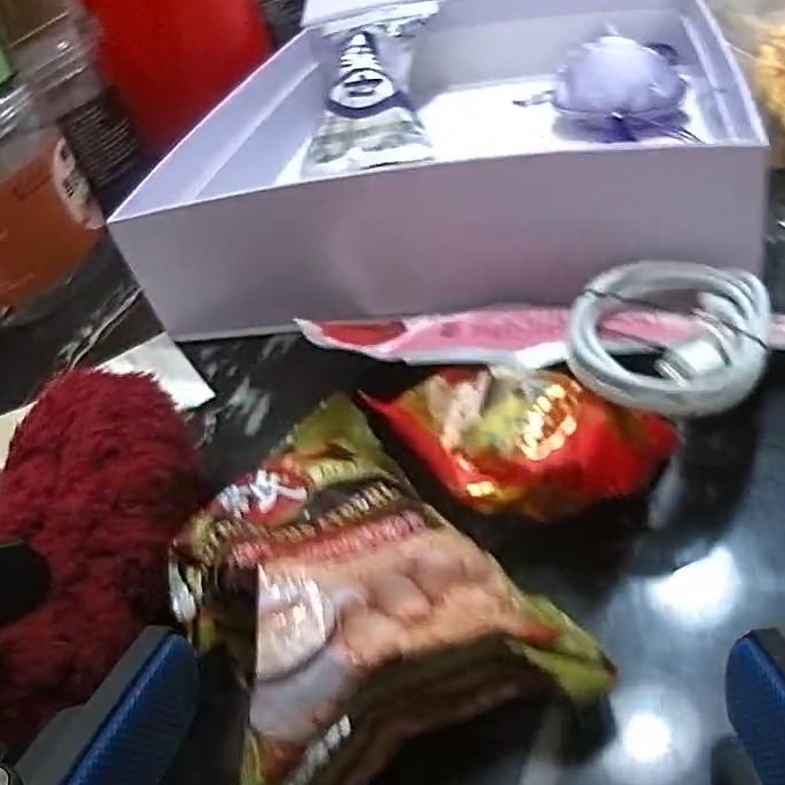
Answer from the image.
**What is the distance between the lilac box near (232,241) and the red snack packet near (523,442), measured point to point? Roughly is fine.**
5 in

**Which is farther out, the red snack packet near (523,442) or the lilac box?**
The lilac box

